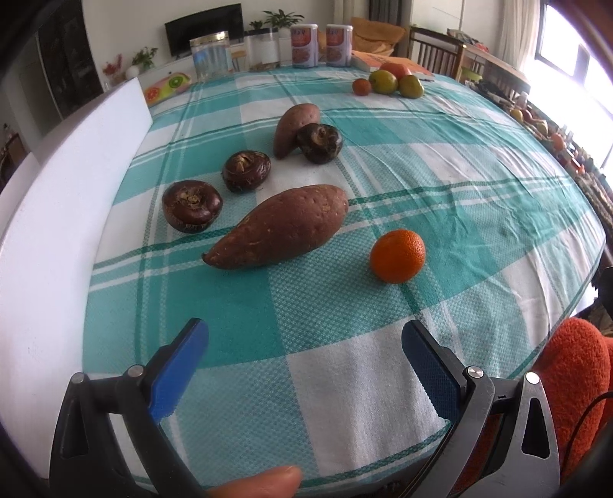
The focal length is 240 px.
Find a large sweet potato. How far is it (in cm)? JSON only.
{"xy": [294, 222], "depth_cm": 12.9}
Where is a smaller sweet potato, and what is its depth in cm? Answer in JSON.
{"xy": [301, 115], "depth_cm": 20.6}
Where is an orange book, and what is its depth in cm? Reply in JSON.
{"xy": [369, 63], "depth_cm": 40.9}
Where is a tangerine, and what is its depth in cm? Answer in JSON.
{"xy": [399, 253], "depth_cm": 12.3}
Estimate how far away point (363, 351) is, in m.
0.118
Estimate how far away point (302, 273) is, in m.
0.146
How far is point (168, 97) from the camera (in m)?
0.371
